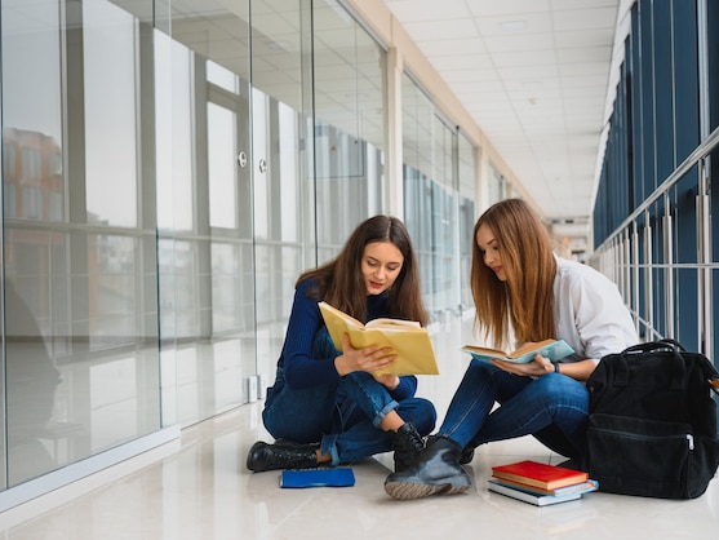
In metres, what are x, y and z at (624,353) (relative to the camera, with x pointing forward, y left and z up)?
(2.30, -0.73, -0.23)

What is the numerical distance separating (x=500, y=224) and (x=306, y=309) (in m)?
0.65

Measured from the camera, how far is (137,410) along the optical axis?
10.3 ft

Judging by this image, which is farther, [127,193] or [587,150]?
[587,150]

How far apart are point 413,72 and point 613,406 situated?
21.7ft

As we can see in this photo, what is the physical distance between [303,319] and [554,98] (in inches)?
346

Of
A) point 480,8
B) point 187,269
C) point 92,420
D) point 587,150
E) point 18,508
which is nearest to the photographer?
point 18,508

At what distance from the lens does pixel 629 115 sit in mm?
8640

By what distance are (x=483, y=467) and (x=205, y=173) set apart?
2.00 m

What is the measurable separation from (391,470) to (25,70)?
167cm

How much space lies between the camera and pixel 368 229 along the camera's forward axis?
2.59 m

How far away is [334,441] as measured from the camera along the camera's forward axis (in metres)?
2.66

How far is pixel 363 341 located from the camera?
230 cm

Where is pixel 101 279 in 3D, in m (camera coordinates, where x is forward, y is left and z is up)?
(2.94, 0.90, -0.03)

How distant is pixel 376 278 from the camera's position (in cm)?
259

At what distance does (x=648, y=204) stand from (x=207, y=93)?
2168mm

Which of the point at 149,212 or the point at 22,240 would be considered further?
the point at 149,212

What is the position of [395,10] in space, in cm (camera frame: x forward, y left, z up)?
(715, -31, 221)

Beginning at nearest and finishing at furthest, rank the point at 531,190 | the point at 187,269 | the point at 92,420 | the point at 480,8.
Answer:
the point at 92,420, the point at 187,269, the point at 480,8, the point at 531,190

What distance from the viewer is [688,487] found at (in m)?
2.21

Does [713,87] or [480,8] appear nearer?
[713,87]

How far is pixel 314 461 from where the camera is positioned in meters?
2.68

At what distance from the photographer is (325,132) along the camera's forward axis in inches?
221
